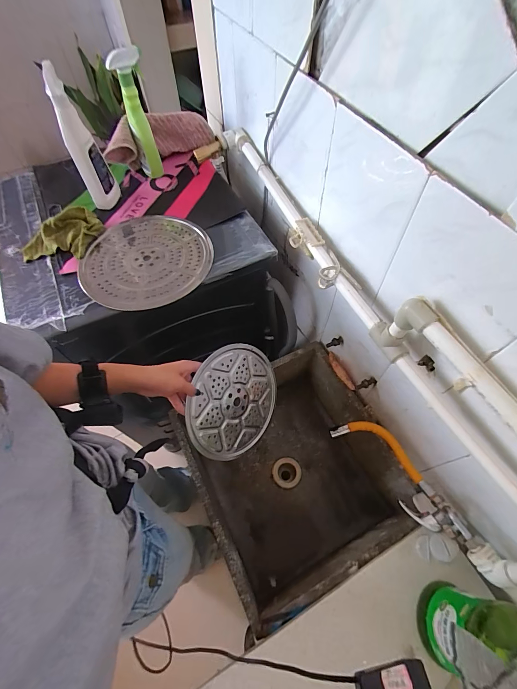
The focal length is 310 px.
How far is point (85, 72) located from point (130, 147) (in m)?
1.13

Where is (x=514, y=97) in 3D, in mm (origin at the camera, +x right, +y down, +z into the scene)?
(231, -222, 280)

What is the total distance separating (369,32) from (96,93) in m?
1.56

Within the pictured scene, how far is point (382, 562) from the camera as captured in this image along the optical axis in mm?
572

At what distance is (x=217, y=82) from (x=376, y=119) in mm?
583

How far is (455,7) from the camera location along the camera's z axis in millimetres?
292

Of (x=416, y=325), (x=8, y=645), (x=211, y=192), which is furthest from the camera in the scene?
(x=211, y=192)

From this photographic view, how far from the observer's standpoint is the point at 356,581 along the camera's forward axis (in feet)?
1.83

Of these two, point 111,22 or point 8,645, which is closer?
point 8,645

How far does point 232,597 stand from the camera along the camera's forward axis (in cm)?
108.6

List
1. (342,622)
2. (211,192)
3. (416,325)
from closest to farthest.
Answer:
(416,325) < (342,622) < (211,192)

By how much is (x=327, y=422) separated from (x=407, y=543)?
15.09 inches

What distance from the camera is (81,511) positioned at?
29.0cm

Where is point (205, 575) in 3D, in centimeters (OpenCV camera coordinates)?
(-19.6, 86.2, 114.8)

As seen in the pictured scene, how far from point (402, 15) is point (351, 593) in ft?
2.71

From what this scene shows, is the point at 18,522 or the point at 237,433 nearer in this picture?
the point at 18,522

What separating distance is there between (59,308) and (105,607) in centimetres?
53.1

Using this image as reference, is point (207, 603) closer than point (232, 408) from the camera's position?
No

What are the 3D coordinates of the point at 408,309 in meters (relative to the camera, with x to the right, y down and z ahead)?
(0.214, -0.049, 0.440)

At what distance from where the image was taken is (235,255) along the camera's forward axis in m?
0.69

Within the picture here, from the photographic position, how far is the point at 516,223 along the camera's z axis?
303 mm

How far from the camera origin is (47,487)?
258 millimetres

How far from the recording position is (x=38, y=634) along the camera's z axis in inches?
6.83
